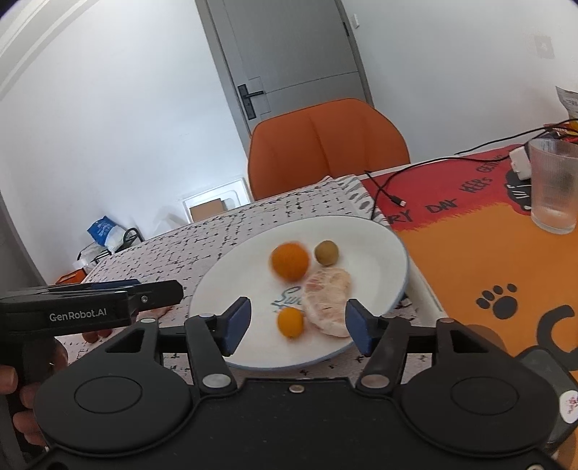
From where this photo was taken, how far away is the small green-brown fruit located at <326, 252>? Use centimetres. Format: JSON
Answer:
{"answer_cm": 27.8}
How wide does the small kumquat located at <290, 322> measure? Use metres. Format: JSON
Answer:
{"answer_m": 0.023}
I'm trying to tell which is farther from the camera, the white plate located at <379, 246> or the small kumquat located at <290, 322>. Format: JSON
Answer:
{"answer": "white plate"}
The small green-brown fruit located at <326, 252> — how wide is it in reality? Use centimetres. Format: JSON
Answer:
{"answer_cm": 2.6}
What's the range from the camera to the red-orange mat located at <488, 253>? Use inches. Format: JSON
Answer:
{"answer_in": 9.3}
